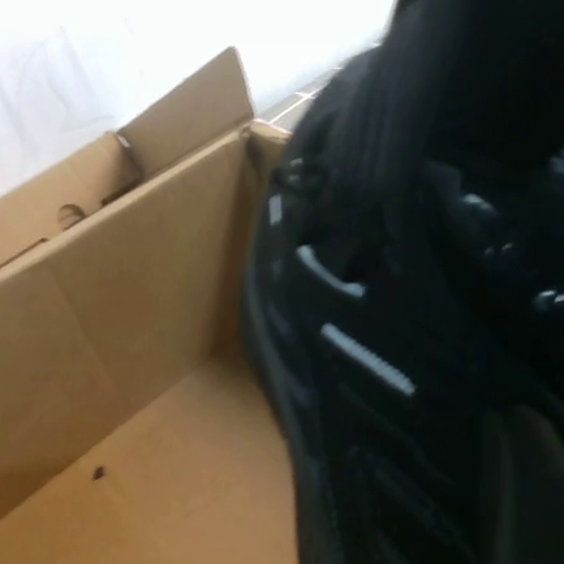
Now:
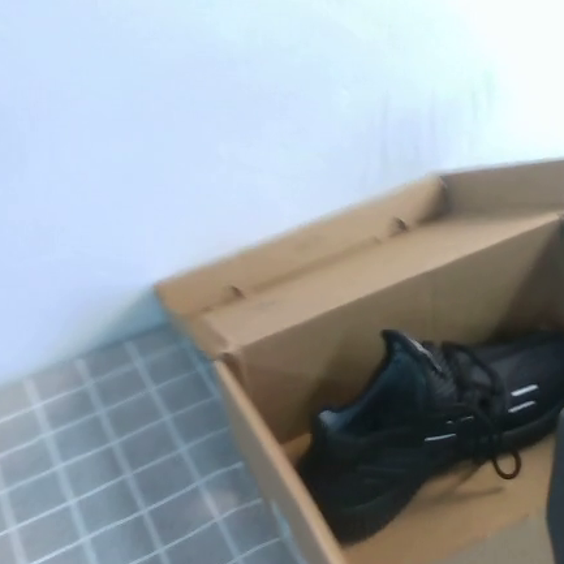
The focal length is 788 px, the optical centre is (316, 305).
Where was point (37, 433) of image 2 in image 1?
out of view
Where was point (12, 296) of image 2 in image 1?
out of view
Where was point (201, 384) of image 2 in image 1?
out of view
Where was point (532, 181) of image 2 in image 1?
[207, 100]
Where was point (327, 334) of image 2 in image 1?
out of view
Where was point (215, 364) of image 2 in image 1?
out of view
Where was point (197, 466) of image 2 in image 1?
out of view
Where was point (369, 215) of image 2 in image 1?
[17, 209]
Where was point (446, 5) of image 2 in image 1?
out of view
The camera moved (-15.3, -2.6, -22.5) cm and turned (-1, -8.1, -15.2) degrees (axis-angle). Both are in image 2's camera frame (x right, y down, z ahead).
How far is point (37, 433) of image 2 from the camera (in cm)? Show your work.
Match in image 1: out of view, so can't triangulate
Depth by eye ~ 72.5 cm
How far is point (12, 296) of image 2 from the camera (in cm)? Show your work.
Match in image 1: out of view, so can't triangulate
Depth by eye ~ 68.6 cm
